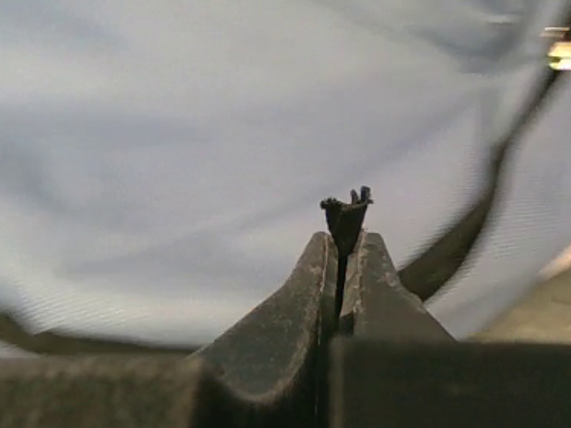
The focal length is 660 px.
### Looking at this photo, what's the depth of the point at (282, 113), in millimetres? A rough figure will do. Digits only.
248

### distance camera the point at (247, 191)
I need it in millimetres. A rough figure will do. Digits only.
240

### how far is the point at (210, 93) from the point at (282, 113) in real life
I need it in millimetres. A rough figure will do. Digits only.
29

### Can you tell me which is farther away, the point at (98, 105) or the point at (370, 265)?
point at (98, 105)

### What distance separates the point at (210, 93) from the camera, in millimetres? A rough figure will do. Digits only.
256

